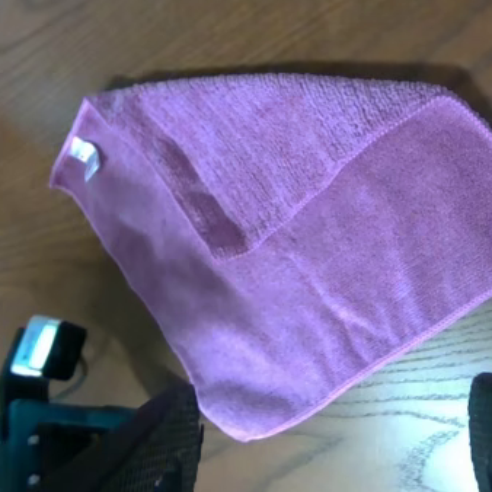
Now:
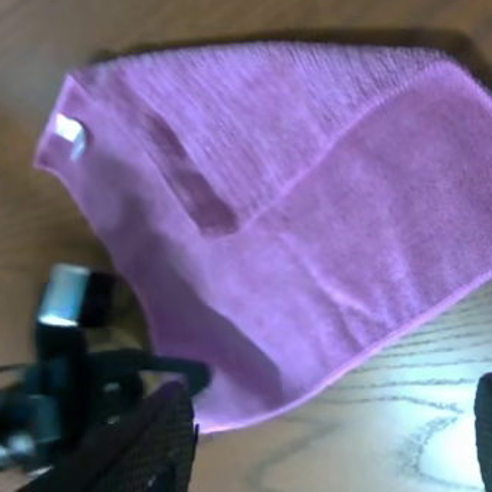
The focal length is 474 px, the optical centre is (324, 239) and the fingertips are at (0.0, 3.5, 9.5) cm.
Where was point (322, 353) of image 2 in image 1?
[327, 369]
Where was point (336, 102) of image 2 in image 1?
[343, 131]
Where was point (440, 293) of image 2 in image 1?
[441, 311]
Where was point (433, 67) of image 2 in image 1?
[434, 101]
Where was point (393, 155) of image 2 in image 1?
[397, 180]
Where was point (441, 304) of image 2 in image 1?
[443, 322]
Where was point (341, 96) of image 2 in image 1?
[348, 126]
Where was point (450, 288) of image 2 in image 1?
[451, 307]
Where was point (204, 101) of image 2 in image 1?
[216, 127]
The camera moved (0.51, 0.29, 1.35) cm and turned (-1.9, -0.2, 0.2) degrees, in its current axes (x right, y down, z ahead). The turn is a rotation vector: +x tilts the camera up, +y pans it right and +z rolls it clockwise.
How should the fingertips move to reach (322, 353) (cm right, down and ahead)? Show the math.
In image 1: (327, 369)
Lens distortion: small
Corrected for the turn = (327, 369) rotated by (1.9, 0.2, -0.2) degrees = (329, 352)
Parallax in x = 329 - 322 = 7 px, too small to triangulate
Depth by eye ≈ 30.7 cm
Right of the camera = (x - centre x) × depth / focal length = (322 - 324) × 30.7 / 474 = -0.1 cm
Down from the camera = (y - centre y) × depth / focal length = (353 - 239) × 30.7 / 474 = 7.4 cm
Offset = (right, down, depth) - fingertips = (-0.1, 7.4, 30.7) - (0.0, 3.5, 9.5) = (-0.1, 3.9, 21.2) cm
Between the fingers? no
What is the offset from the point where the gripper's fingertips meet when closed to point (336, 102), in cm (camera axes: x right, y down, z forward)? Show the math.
In image 1: (343, 131)
Lens distortion: small, but the parallax is too slight for a reliable depth
Depth by eye ≈ 25.5 cm
Right of the camera = (x - centre x) × depth / focal length = (336 - 324) × 25.5 / 474 = 0.6 cm
Down from the camera = (y - centre y) × depth / focal length = (102 - 239) × 25.5 / 474 = -7.4 cm
Offset = (right, down, depth) - fingertips = (0.6, -7.4, 25.5) - (0.0, 3.5, 9.5) = (0.6, -10.9, 16.0) cm
Between the fingers? no
